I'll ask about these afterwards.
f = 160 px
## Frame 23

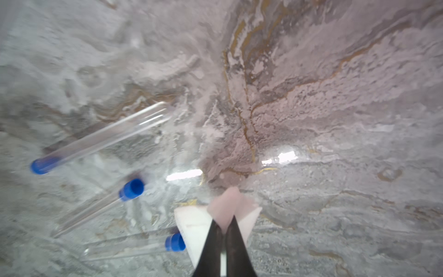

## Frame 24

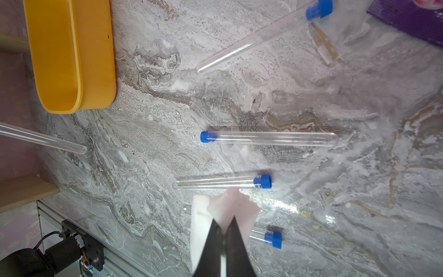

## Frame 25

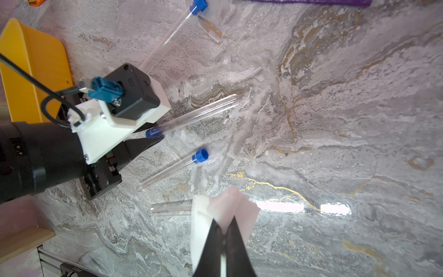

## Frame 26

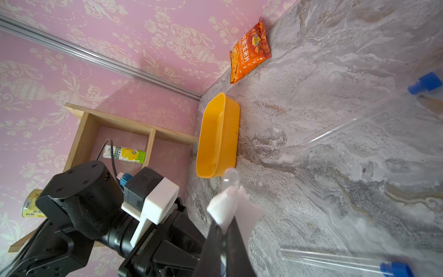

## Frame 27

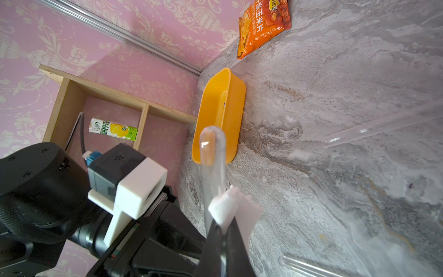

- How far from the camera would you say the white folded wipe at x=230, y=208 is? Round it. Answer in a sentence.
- The white folded wipe at x=230, y=208 is at a depth of 9 centimeters.
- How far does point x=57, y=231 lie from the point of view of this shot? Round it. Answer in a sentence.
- The distance from the camera to point x=57, y=231 is 17 centimeters.
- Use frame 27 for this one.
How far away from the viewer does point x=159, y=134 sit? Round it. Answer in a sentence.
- From the lens, point x=159, y=134 is about 76 centimeters away.
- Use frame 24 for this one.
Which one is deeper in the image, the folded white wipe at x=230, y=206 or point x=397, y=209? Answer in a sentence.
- Out of point x=397, y=209 and the folded white wipe at x=230, y=206, the one further from the camera is point x=397, y=209.
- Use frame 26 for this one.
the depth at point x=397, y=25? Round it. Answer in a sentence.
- From the look of it, point x=397, y=25 is 20 centimeters from the camera.
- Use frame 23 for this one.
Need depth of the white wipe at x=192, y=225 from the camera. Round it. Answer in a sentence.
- The z-distance from the camera to the white wipe at x=192, y=225 is 11 centimeters.
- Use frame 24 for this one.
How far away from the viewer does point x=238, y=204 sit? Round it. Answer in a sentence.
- The camera is separated from point x=238, y=204 by 9 centimeters.
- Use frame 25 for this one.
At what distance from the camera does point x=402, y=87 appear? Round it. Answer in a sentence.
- Seen from the camera, point x=402, y=87 lies at a depth of 13 centimeters.
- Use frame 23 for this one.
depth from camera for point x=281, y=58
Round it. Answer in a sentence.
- The estimated depth of point x=281, y=58 from the camera is 10 centimeters.
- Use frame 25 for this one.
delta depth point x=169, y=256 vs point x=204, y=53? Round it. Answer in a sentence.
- Point x=169, y=256 is more remote from the camera than point x=204, y=53 by 7 centimeters.
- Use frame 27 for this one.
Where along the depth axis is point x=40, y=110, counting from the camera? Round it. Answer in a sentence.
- Point x=40, y=110 has a depth from the camera of 55 centimeters.
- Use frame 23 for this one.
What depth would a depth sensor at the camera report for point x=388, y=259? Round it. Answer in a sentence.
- The range from the camera to point x=388, y=259 is 14 centimeters.
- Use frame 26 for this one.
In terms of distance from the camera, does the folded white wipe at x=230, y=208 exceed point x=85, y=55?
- nope
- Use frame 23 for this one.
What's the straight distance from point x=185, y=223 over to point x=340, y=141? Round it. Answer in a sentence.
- The straight-line distance between point x=185, y=223 and point x=340, y=141 is 13 centimeters.
